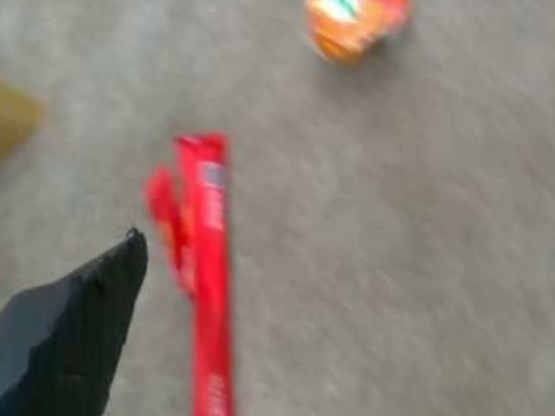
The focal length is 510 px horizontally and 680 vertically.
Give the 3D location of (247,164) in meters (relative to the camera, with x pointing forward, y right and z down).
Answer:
(0.531, -0.030, -0.034)

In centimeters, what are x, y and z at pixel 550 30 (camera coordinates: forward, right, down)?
(39.1, 21.6, -10.6)

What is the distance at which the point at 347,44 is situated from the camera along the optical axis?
44.9 cm

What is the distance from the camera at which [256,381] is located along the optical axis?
471mm

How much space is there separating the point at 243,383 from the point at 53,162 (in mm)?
394

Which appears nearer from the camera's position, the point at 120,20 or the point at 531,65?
the point at 531,65

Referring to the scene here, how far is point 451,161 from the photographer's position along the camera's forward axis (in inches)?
16.28

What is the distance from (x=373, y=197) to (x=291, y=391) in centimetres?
15.0

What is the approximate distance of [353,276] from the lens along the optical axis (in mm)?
441

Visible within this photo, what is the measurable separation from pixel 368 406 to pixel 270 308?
120 millimetres

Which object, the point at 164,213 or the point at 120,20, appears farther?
the point at 120,20

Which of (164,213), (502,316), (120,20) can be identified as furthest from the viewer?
(120,20)

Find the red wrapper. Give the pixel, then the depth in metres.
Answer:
(206, 286), 0.486 metres

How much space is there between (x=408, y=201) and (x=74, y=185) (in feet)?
1.468

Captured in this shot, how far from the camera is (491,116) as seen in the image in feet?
1.323

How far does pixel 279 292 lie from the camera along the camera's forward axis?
479mm

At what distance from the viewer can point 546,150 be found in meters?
0.374

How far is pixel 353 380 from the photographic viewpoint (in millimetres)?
421
